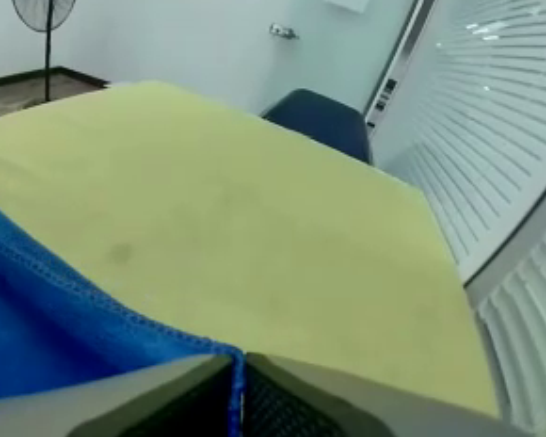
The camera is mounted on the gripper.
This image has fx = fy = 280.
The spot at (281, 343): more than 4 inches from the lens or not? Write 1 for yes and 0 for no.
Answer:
1
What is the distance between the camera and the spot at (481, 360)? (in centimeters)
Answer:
about 21.7 centimeters
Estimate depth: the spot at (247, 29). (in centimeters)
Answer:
about 190.7 centimeters
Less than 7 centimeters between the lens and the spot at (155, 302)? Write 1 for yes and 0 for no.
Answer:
0
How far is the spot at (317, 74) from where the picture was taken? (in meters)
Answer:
about 1.971 meters
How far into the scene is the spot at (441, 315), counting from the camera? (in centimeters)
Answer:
about 24.8 centimeters
